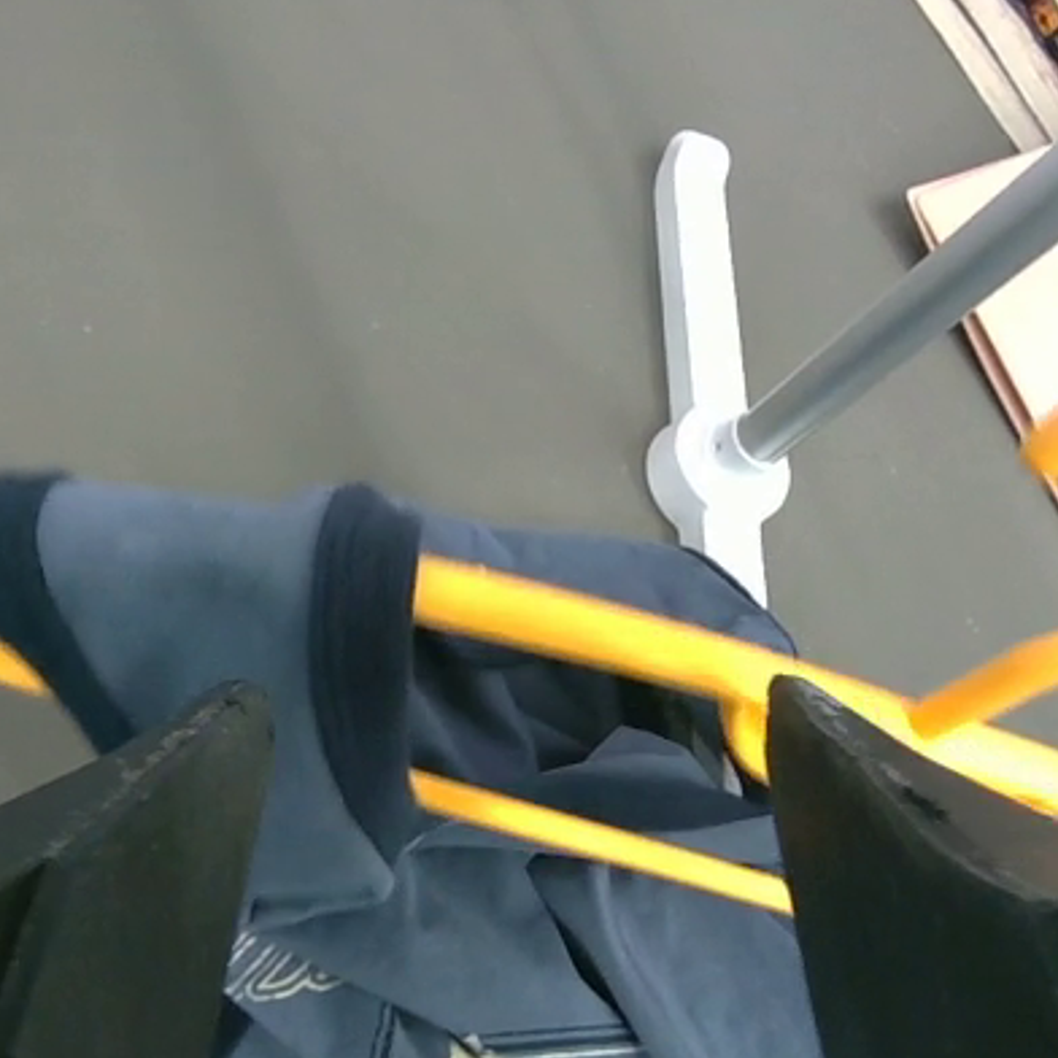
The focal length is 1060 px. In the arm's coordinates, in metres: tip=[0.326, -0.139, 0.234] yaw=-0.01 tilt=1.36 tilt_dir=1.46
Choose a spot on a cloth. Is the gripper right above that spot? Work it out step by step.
Cloth: pixel (487, 1024)
Going straight down, the gripper lands at: (230, 918)
Error right in the picture: about 0.059 m
Error up in the picture: about -0.032 m
Picture right, in the arm's axes = (cos(yaw), sin(yaw)) = (cos(-0.01), sin(-0.01)) = (1.000, -0.010)
Picture up, in the arm's axes = (-sin(yaw), cos(yaw)) = (0.010, 1.000)
Move = error right * picture right + error up * picture up = 0.059 * (1.000, -0.010) + (-0.032) * (0.010, 1.000) = (0.059, -0.033) m
New position = tip + move = (0.326, -0.139) + (0.059, -0.033) = (0.385, -0.172) m
Length of the move = sqrt(0.059^2 + (-0.033)^2) = 0.068 m
Lined up (within 0.02 m)? 0.068 >= 0.02, so no
